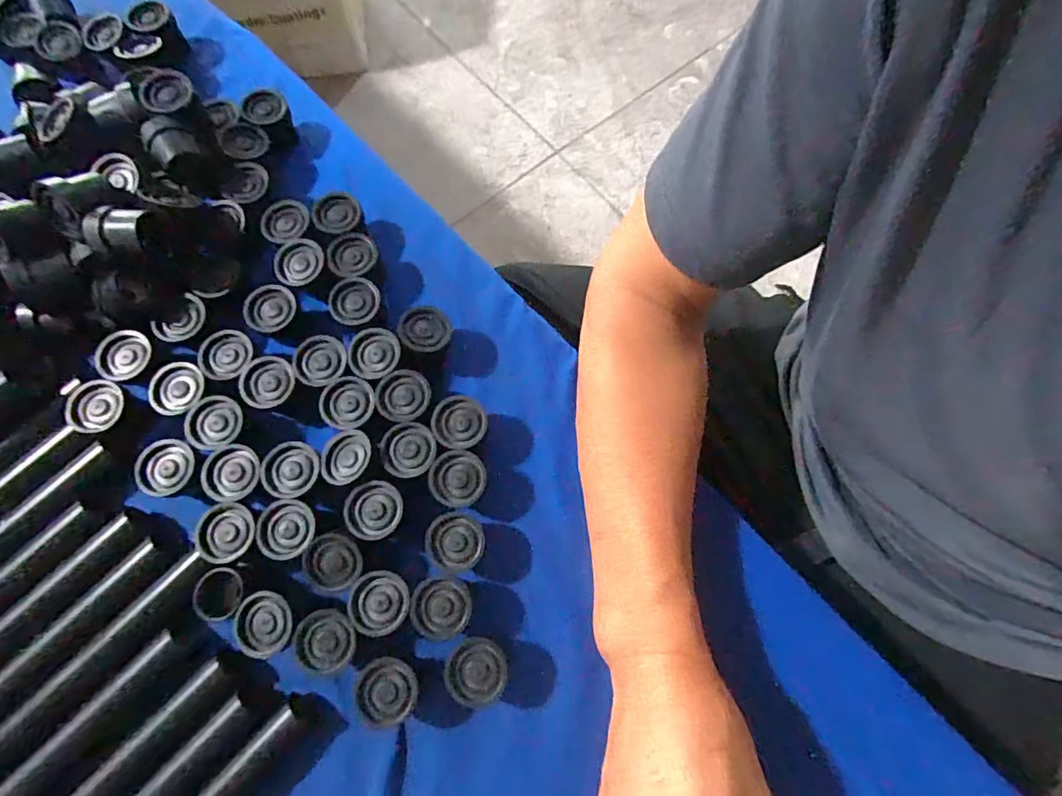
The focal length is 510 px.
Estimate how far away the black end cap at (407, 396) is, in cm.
34.5
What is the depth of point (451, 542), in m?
0.30
